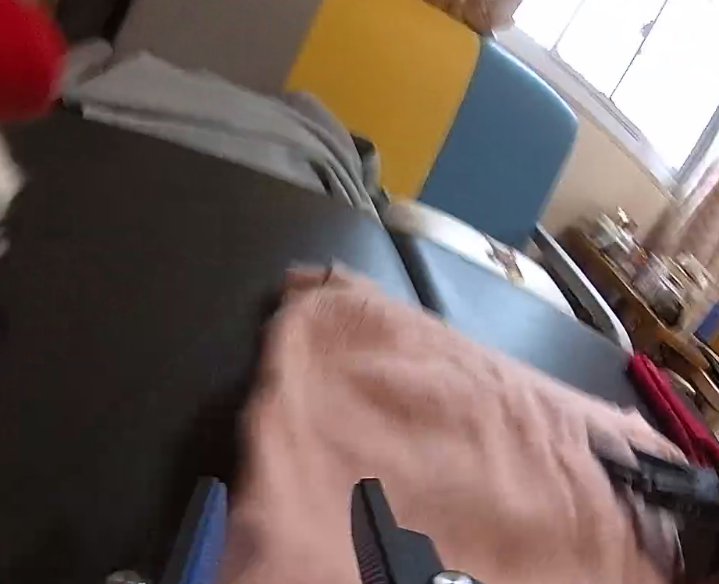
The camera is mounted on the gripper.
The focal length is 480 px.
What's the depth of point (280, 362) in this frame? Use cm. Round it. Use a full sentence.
The distance from the camera to point (280, 362) is 23 centimetres.

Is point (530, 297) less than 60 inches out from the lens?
yes

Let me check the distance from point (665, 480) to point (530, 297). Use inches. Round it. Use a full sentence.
Point (530, 297) lies at a distance from point (665, 480) of about 17 inches.

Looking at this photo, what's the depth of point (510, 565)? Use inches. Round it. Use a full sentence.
Point (510, 565) has a depth from the camera of 8 inches.

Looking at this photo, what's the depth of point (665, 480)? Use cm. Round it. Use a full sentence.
The z-distance from the camera to point (665, 480) is 27 centimetres.

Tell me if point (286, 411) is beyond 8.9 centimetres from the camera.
yes

